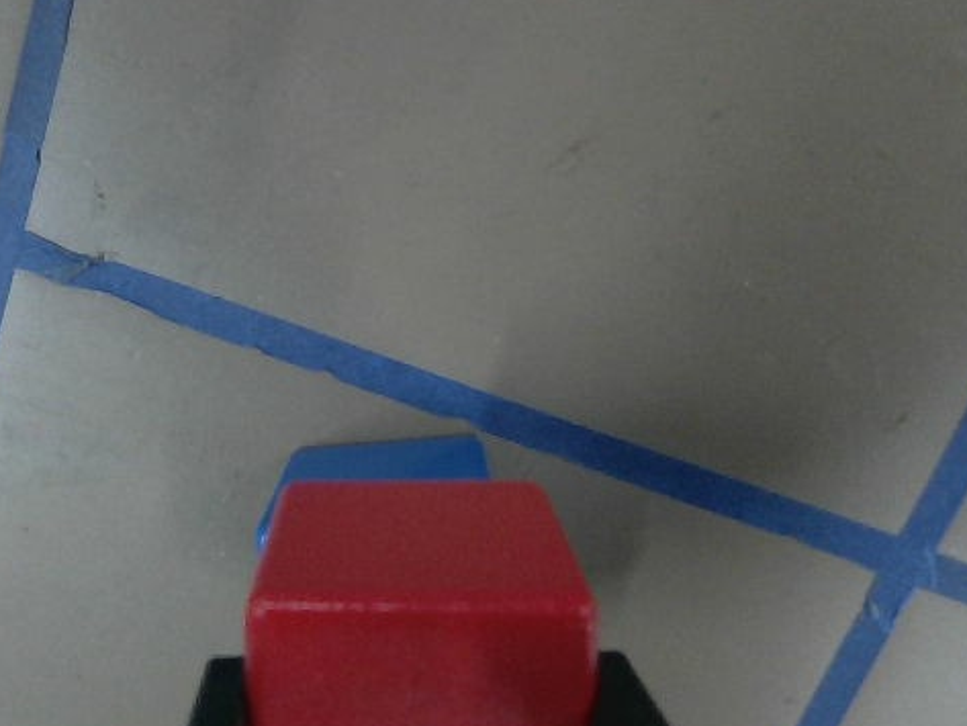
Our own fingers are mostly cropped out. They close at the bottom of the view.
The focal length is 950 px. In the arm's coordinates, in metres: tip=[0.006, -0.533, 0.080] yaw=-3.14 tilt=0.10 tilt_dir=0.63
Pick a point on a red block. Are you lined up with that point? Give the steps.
Red block: at (424, 651)
Spot straight below the gripper: (413, 706)
Gap right in the picture ≈ 0.002 m
Gap up in the picture ≈ 0.019 m
Picture right, in the arm's axes = (cos(yaw), sin(yaw)) = (cos(-3.14), sin(-3.14)) = (-1.000, -0.002)
Picture up, in the arm's axes = (-sin(yaw), cos(yaw)) = (0.002, -1.000)
Move = gap right * picture right + gap up * picture up = 0.002 * (-1.000, -0.002) + 0.019 * (0.002, -1.000) = (-0.002, -0.019) m
Goal = tip + move = (0.006, -0.533) + (-0.002, -0.019) = (0.004, -0.552) m
Length of the move = sqrt((-0.002)^2 + (-0.019)^2) = 0.019 m
Lined up (within 0.02 m)? 0.019 < 0.02, so yes
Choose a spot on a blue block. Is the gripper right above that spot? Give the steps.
Blue block: at (450, 457)
Spot straight below the gripper: (413, 706)
Gap right in the picture ≈ 0.009 m
Gap up in the picture ≈ 0.024 m
Picture right, in the arm's axes = (cos(yaw), sin(yaw)) = (cos(-3.14), sin(-3.14)) = (-1.000, -0.002)
Picture up, in the arm's axes = (-sin(yaw), cos(yaw)) = (0.002, -1.000)
Move = gap right * picture right + gap up * picture up = 0.009 * (-1.000, -0.002) + 0.024 * (0.002, -1.000) = (-0.009, -0.024) m
Goal = tip + move = (0.006, -0.533) + (-0.009, -0.024) = (-0.003, -0.557) m
Length of the move = sqrt((-0.009)^2 + (-0.024)^2) = 0.026 m
Lined up (within 0.02 m)? 0.026 >= 0.02, so no
